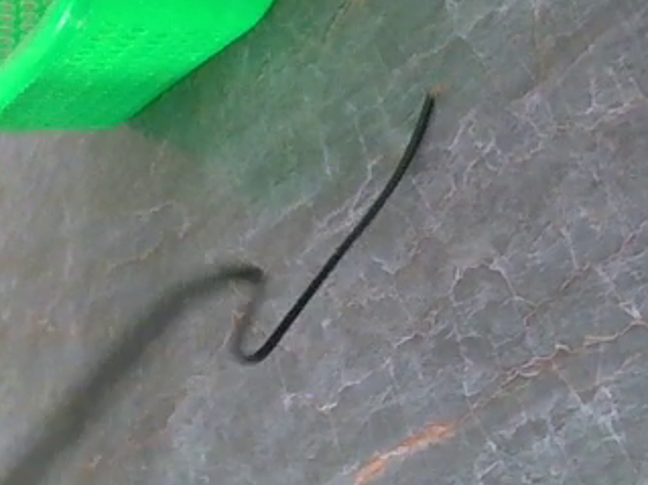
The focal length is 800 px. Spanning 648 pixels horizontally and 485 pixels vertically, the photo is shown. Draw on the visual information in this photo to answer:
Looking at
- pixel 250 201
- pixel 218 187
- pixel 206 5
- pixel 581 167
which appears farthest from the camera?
pixel 218 187

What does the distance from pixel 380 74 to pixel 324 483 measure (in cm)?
15.2

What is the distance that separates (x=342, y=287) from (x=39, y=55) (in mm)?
137

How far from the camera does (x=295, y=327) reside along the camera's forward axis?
318mm

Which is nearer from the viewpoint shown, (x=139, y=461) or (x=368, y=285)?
(x=368, y=285)

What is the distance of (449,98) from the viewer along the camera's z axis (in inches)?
10.18

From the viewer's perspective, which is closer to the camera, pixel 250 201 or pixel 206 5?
pixel 206 5

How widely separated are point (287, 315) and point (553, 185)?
0.136 m

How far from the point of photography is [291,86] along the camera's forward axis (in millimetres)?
334

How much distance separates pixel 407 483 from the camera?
10.26 inches

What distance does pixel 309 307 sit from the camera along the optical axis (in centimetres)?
31.1

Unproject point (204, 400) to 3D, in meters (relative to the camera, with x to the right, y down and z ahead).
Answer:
(-0.054, 0.073, 0.372)

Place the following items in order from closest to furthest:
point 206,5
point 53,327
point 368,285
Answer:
point 368,285, point 206,5, point 53,327

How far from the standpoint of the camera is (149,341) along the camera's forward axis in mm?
421

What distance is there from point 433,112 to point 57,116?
22.6 centimetres

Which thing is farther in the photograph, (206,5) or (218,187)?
(218,187)

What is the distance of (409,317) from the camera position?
26.6 centimetres

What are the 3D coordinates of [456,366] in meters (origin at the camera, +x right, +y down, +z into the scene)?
(0.042, 0.039, 0.247)

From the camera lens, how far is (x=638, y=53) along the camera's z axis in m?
0.203

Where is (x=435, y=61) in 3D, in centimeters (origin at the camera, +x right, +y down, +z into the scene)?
(3.8, -6.1, 26.5)

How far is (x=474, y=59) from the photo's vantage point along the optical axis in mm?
251

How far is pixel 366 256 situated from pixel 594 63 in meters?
0.108

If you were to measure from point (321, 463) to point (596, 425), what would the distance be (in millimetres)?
123
